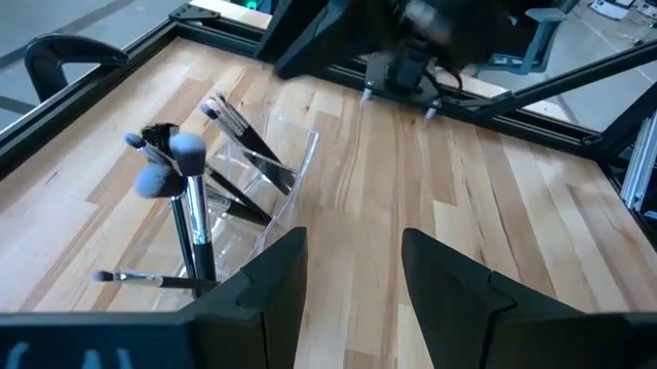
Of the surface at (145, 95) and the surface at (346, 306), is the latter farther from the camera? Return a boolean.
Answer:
False
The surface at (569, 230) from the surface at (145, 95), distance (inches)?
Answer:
That's roughly 22.1 in.
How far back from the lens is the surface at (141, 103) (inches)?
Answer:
Approximately 15.5 in.
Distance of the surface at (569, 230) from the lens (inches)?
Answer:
About 16.7 in from the camera.
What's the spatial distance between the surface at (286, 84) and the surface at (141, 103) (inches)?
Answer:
Roughly 7.8 in.
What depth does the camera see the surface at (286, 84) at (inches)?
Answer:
19.6 in or so.
